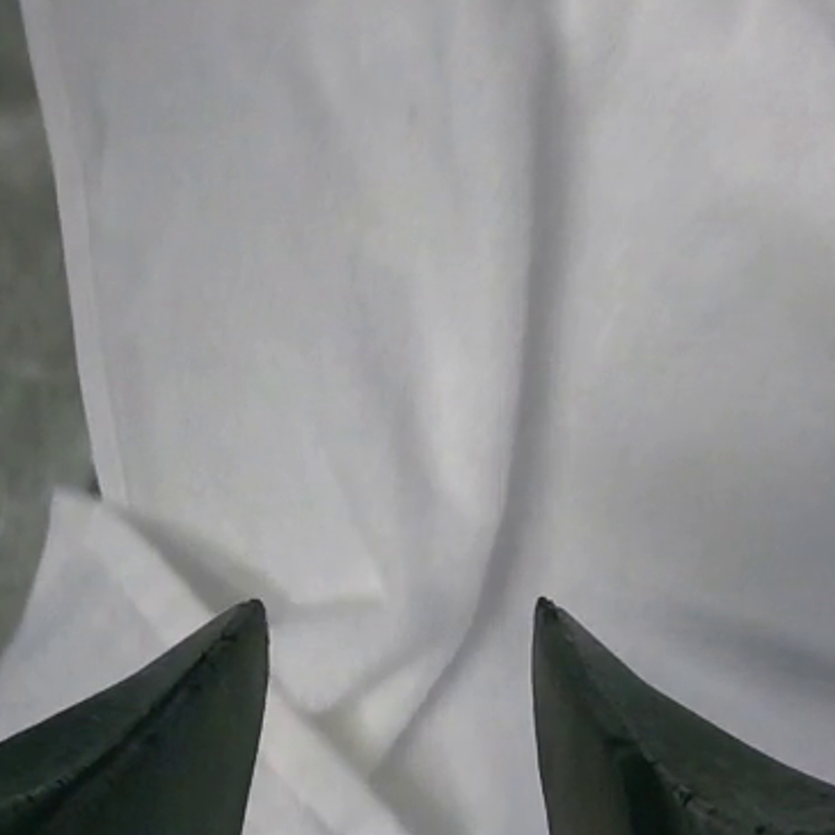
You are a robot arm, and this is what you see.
The white towel seen at <687, 303> lies ahead of the gripper tips, along the gripper axis, by 10.0 centimeters.
